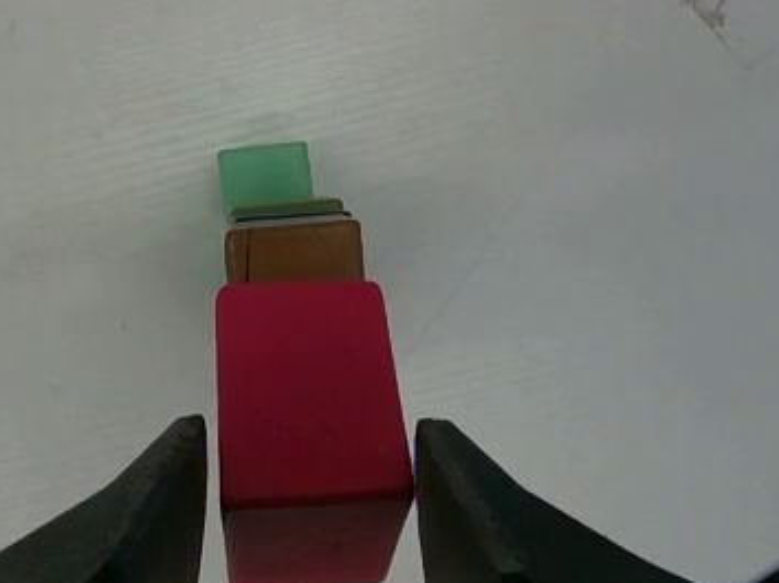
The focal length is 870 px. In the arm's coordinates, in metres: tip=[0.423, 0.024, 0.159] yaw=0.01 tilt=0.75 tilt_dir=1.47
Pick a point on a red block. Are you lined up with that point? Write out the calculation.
Red block: at (315, 458)
Spot straight below the gripper: (317, 416)
Gap right in the picture: about -0.001 m
Gap up in the picture: about -0.004 m
Picture right, in the arm's axes = (cos(yaw), sin(yaw)) = (cos(0.01), sin(0.01)) = (1.000, 0.010)
Picture up, in the arm's axes = (-sin(yaw), cos(yaw)) = (-0.010, 1.000)
Move = gap right * picture right + gap up * picture up = -0.001 * (1.000, 0.010) + (-0.004) * (-0.010, 1.000) = (-0.001, -0.004) m
New position = tip + move = (0.423, 0.024) + (-0.001, -0.004) = (0.422, 0.020) m
Length of the move = sqrt((-0.001)^2 + (-0.004)^2) = 0.004 m
Lined up (within 0.02 m)? 0.004 < 0.02, so yes
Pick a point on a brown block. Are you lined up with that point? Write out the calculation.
Brown block: at (320, 249)
Spot straight below the gripper: (317, 416)
Gap right in the picture: about 0.004 m
Gap up in the picture: about 0.026 m
Picture right, in the arm's axes = (cos(yaw), sin(yaw)) = (cos(0.01), sin(0.01)) = (1.000, 0.010)
Picture up, in the arm's axes = (-sin(yaw), cos(yaw)) = (-0.010, 1.000)
Move = gap right * picture right + gap up * picture up = 0.004 * (1.000, 0.010) + 0.026 * (-0.010, 1.000) = (0.004, 0.026) m
New position = tip + move = (0.423, 0.024) + (0.004, 0.026) = (0.427, 0.050) m
Length of the move = sqrt(0.004^2 + 0.026^2) = 0.026 m
Lined up (within 0.02 m)? 0.026 >= 0.02, so no
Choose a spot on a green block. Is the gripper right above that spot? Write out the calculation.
Green block: at (256, 172)
Spot straight below the gripper: (317, 416)
Gap right in the picture: about -0.007 m
Gap up in the picture: about 0.045 m
Picture right, in the arm's axes = (cos(yaw), sin(yaw)) = (cos(0.01), sin(0.01)) = (1.000, 0.010)
Picture up, in the arm's axes = (-sin(yaw), cos(yaw)) = (-0.010, 1.000)
Move = gap right * picture right + gap up * picture up = -0.007 * (1.000, 0.010) + 0.045 * (-0.010, 1.000) = (-0.007, 0.045) m
New position = tip + move = (0.423, 0.024) + (-0.007, 0.045) = (0.416, 0.069) m
Length of the move = sqrt((-0.007)^2 + 0.045^2) = 0.046 m
Lined up (within 0.02 m)? 0.046 >= 0.02, so no
